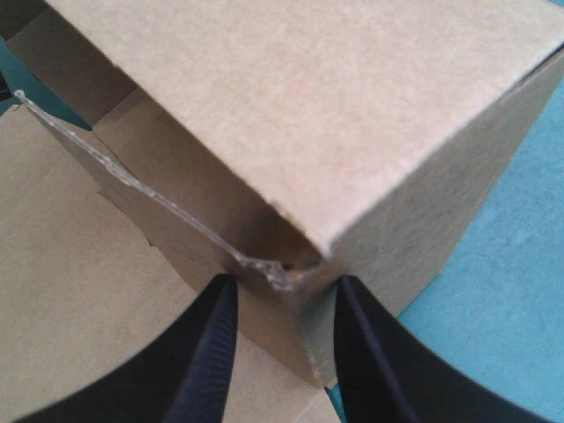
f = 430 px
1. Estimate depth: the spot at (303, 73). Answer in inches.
Looks like 4.4in.
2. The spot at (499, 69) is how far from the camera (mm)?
About 104mm.
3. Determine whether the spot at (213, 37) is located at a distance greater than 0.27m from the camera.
no
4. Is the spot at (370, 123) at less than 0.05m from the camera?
no
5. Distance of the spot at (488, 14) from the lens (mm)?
Depth: 112mm.
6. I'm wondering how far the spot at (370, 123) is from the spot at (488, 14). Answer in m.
Somewhere around 0.045m.
